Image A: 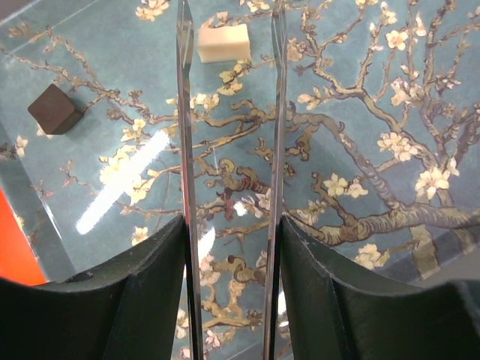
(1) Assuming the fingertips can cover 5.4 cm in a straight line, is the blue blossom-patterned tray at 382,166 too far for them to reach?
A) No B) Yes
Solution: B
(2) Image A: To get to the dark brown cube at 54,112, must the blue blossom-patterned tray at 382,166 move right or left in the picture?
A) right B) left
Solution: B
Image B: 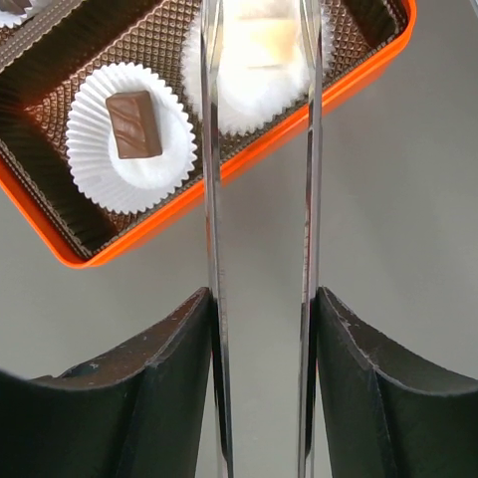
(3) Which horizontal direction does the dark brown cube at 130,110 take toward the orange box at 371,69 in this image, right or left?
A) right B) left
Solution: A
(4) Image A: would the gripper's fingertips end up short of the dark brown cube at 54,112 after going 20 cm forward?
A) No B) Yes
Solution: A
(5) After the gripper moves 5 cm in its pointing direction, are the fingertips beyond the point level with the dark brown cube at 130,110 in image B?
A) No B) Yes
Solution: A
